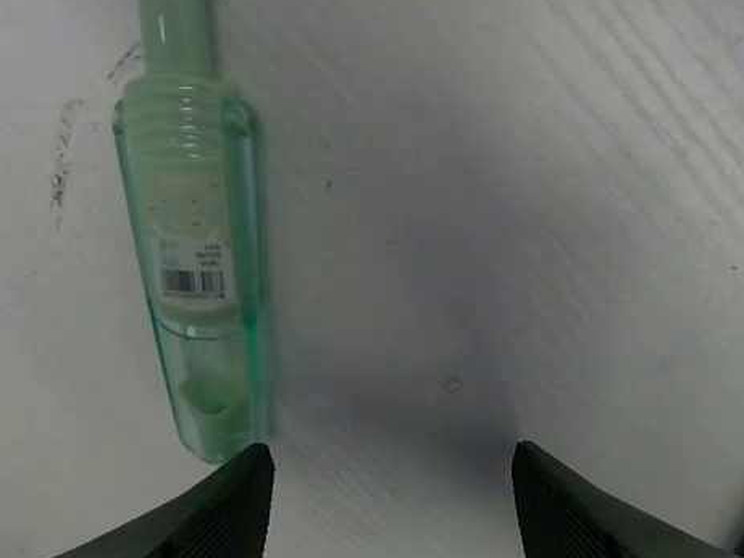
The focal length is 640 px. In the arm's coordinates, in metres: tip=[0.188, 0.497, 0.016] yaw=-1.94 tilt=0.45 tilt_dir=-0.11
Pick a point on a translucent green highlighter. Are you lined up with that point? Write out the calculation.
Translucent green highlighter: pixel (183, 128)
Going straight down, the gripper lands at: (395, 430)
Offset right in the picture ≈ -0.038 m
Offset up in the picture ≈ 0.070 m
Picture right, in the arm's axes = (cos(yaw), sin(yaw)) = (cos(-1.94), sin(-1.94)) = (-0.361, -0.933)
Picture up, in the arm's axes = (-sin(yaw), cos(yaw)) = (0.933, -0.361)
Move = offset right × picture right + offset up × picture up = -0.038 × (-0.361, -0.933) + 0.070 × (0.933, -0.361) = (0.079, 0.010) m
Goal = tip + move = (0.188, 0.497) + (0.079, 0.010) = (0.267, 0.507) m
Length of the move = √(0.079² + 0.010²) = 0.080 m
Lined up (within 0.02 m)? 0.080 ≥ 0.02, so no
